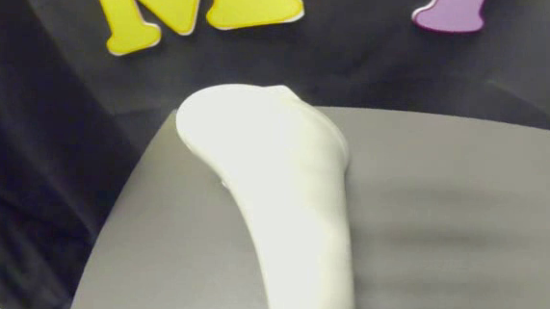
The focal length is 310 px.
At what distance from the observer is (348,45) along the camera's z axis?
53.2 centimetres

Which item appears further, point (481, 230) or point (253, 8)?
point (253, 8)

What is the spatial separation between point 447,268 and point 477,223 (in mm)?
38

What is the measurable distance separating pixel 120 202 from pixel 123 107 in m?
0.519

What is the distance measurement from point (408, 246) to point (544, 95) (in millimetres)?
658

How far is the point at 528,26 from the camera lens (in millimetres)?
395

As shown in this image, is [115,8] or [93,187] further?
[115,8]

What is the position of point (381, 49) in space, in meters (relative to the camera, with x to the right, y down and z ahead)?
(0.189, -0.234, 0.530)

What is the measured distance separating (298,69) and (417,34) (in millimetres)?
240

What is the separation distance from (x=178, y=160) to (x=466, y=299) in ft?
0.759

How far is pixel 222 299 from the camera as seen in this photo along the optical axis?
152 mm

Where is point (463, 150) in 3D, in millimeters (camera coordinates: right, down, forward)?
(131, -8, 190)

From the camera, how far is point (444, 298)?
0.393 feet

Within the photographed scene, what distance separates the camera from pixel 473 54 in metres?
0.492

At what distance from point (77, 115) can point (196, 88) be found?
1.438ft

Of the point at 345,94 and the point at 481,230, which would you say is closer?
the point at 481,230

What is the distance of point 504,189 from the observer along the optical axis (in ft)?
0.518

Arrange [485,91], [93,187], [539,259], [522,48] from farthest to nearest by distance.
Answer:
[485,91]
[522,48]
[93,187]
[539,259]

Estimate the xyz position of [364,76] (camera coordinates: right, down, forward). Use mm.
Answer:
(169, -182, 580)

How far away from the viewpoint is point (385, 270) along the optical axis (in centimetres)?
14.1

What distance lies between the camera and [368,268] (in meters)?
0.145

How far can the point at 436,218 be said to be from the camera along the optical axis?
15.6 centimetres

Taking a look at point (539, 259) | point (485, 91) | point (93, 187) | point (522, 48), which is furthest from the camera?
point (485, 91)
